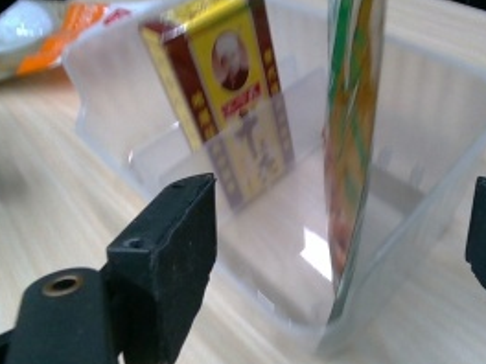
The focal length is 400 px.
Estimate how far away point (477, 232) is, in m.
0.094
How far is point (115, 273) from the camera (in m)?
0.065
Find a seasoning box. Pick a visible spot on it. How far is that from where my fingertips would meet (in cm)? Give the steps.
Where the fingertips would meet: at (335, 194), depth ≈ 11.2 cm
Seasoning box: at (207, 37), depth ≈ 18.3 cm
Ahead = object depth - fingertip depth = 18.3 - 11.2 = 7.1 cm
Right of the fingertips ≈ -5.3 cm
Down from the fingertips ≈ -6.8 cm
Distance = √(ahead² + right² + down²) = √(7.1² + (-5.3)² + (-6.8)²) = 11.2 cm
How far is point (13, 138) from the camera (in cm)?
33.8
